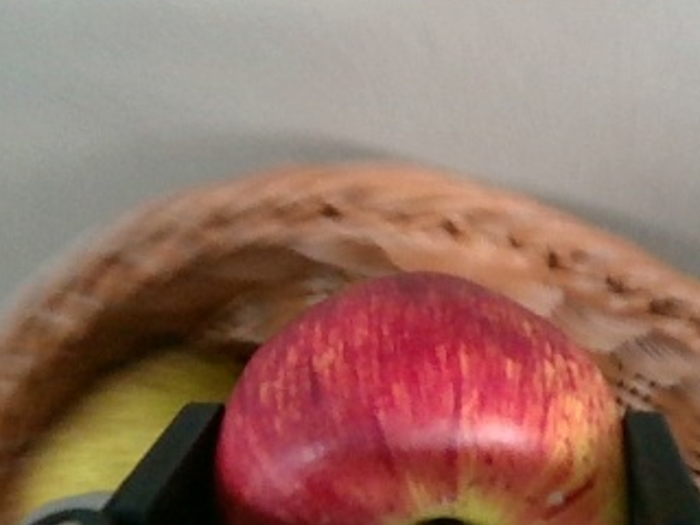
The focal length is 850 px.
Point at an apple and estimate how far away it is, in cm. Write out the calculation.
Location: (423, 471)
Edges: (217, 471), (622, 471)
Apparent size = 622 − 217 = 405 px
Physical size ≈ 6.3 cm
Depth = focal length × physical size / apparent size = 850 × 6.3 / 405 = 13.2 cm
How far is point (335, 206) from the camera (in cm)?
20.7
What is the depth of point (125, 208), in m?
0.28
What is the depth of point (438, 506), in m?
0.12
